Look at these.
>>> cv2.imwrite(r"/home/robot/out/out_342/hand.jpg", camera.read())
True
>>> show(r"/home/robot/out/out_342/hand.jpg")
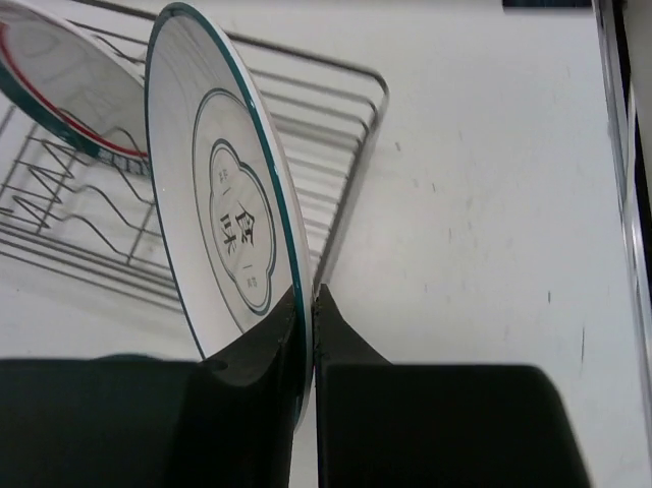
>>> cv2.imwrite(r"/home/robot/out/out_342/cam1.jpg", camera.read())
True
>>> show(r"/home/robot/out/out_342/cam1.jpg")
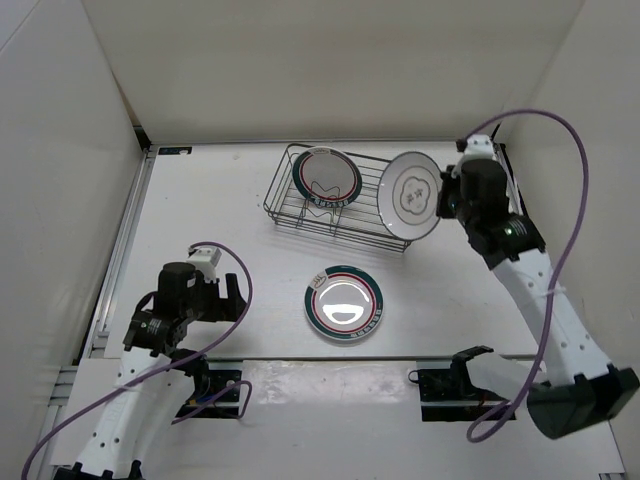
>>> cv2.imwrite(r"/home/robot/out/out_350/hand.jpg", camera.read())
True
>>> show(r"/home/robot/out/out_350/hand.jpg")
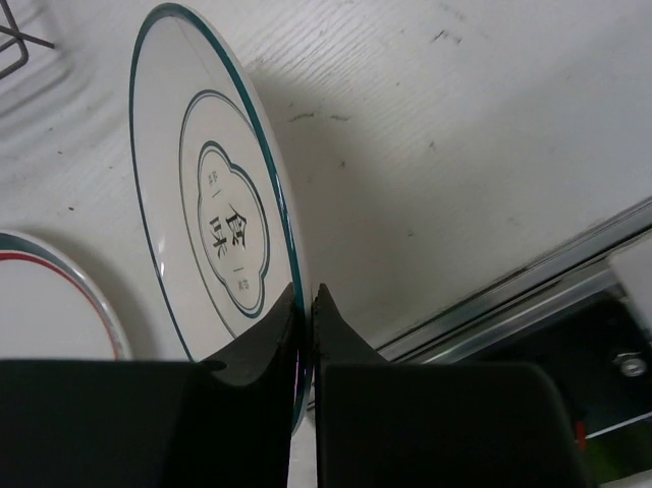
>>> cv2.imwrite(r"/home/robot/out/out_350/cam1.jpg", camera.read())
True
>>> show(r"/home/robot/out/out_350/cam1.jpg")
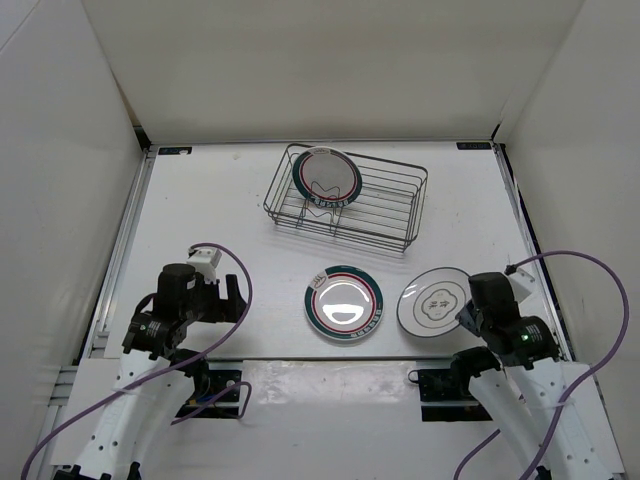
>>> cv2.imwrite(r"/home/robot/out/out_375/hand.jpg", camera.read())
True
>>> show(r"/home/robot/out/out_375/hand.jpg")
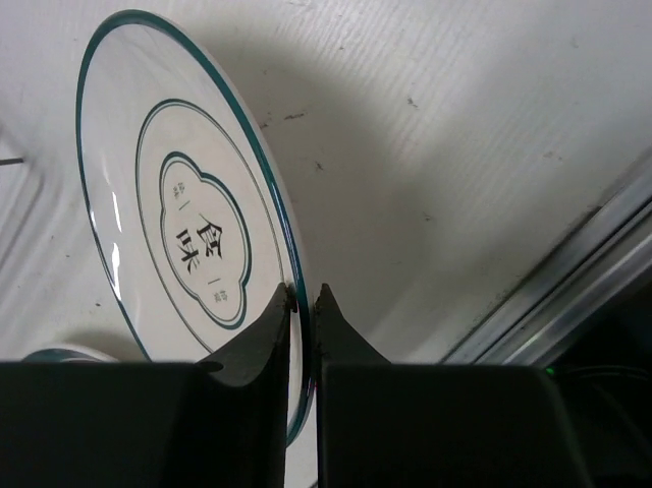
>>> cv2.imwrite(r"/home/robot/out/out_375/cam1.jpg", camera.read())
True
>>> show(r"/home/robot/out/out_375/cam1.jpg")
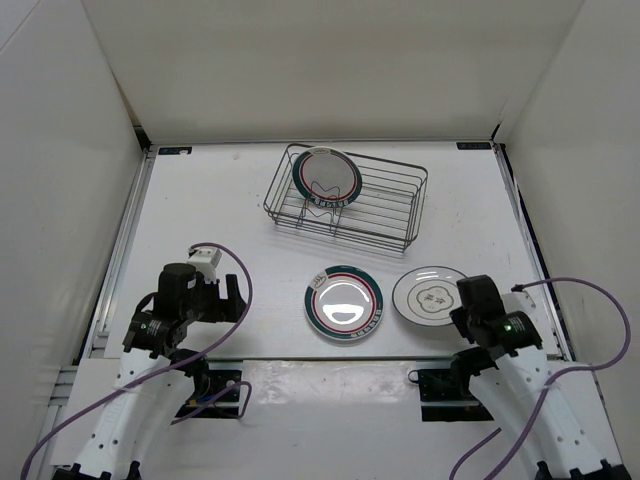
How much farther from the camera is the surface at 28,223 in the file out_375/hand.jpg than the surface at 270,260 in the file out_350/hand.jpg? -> 9.4cm
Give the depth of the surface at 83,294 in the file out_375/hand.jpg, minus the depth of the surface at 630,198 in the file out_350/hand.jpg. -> 8.0cm
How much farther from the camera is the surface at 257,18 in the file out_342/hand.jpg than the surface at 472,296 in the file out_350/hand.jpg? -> 26.7cm
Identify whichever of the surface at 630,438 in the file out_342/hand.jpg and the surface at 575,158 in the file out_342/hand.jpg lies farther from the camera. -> The surface at 575,158 in the file out_342/hand.jpg
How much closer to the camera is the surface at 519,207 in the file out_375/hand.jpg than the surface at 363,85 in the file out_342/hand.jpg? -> 30.8cm
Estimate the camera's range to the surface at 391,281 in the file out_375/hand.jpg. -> 19.7cm
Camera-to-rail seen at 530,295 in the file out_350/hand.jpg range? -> 22.8cm
